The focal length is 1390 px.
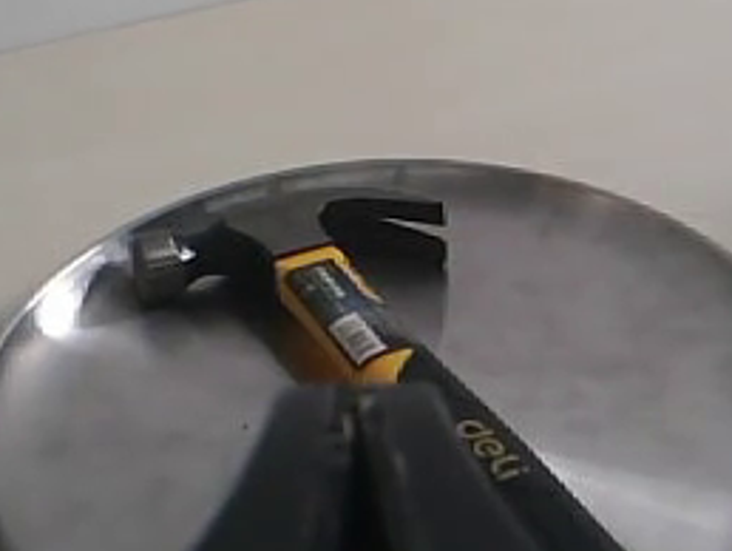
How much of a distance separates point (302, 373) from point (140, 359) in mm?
55

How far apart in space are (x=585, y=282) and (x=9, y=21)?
1.111 feet

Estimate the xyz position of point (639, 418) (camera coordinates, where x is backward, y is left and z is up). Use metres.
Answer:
(-0.432, -0.083, -0.043)

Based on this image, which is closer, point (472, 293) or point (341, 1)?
point (472, 293)

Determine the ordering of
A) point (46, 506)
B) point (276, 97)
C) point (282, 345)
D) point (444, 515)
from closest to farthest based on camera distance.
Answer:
point (444, 515) → point (46, 506) → point (282, 345) → point (276, 97)

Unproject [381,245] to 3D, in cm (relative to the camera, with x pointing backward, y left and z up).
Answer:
(-50.1, -0.6, 1.1)

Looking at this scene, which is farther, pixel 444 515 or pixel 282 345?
pixel 282 345

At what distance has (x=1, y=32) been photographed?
67.9 cm

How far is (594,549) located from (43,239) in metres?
0.275

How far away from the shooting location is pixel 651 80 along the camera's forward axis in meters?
0.628

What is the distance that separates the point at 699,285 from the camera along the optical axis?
1.557 ft

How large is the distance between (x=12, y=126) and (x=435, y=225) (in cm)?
21.6

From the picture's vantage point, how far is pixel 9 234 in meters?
0.545

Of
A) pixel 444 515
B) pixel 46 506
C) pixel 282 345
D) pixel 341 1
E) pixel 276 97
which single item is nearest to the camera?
pixel 444 515

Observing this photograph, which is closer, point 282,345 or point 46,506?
point 46,506

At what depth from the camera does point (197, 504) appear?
0.412 m

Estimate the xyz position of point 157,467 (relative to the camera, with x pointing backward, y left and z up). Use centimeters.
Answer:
(-42.6, 6.2, -5.7)

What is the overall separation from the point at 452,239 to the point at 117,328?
0.125 metres

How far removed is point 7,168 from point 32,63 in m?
0.105

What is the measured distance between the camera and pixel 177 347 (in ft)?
1.551

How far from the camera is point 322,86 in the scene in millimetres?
641

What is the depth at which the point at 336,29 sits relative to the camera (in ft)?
2.266

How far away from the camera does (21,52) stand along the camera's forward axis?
684 mm
